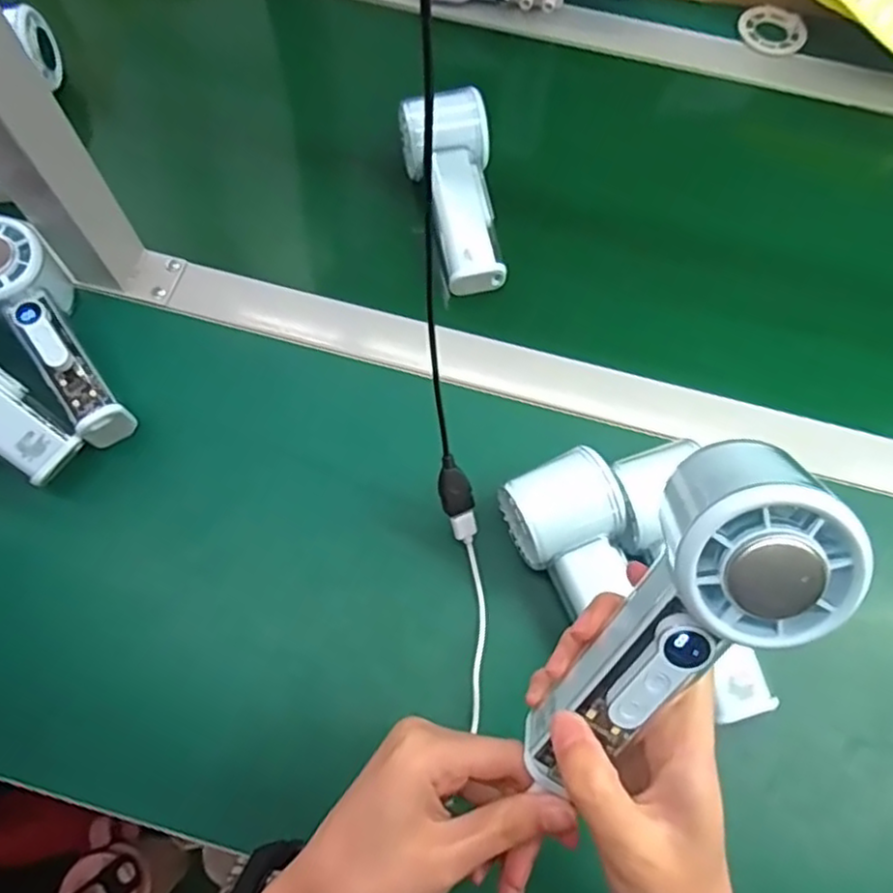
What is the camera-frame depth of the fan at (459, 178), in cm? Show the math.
Edges: (438, 92), (465, 296)
True size parallel to the image plane ≈ 14.5 cm
Apparent size = sqrt((465 - 438)^2 + (296 - 92)^2) = 206 px
Focal length ≈ 680 px
Depth = focal length * true size / apparent size = 680 * 14.5 / 206 = 47.9 cm
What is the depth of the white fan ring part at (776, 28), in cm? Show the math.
Edges: (737, 30), (807, 30)
True size parallel to the image plane ≈ 6.1 cm
Apparent size = 807 - 737 = 70 px
Depth = focal length * true size / apparent size = 680 * 6.1 / 70 = 59.3 cm
